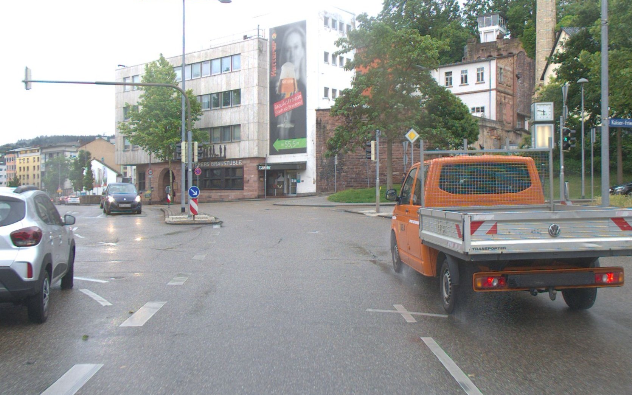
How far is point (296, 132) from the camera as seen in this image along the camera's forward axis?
57023mm

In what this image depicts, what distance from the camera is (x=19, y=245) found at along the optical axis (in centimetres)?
644

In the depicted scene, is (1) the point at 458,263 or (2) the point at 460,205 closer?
(1) the point at 458,263

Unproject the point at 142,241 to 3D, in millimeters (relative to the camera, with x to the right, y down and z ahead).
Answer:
(-4782, 1173, 17051)

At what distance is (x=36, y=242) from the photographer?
648 centimetres

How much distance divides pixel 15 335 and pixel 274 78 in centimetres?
5389

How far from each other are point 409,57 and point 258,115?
23655mm

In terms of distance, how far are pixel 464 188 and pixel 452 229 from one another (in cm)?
131

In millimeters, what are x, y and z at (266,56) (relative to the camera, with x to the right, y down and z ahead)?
(-4849, -13038, 59178)

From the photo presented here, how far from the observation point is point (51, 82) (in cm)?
2598

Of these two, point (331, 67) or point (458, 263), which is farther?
point (331, 67)

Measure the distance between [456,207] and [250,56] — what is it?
5319cm

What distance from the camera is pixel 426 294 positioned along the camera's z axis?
28.0 ft

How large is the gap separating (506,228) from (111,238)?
47.7 ft

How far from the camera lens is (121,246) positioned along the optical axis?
51.5ft

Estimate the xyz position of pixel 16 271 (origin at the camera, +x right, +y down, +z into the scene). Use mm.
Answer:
(-3041, 718, 6304)

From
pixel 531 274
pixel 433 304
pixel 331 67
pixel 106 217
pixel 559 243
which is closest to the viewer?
pixel 559 243

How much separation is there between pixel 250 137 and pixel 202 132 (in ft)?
17.2

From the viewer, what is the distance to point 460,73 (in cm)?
7033

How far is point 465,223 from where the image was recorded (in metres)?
6.55

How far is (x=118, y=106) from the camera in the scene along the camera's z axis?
7319 cm

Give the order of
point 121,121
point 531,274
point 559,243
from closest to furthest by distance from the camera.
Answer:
point 559,243
point 531,274
point 121,121

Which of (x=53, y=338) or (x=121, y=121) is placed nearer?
(x=53, y=338)
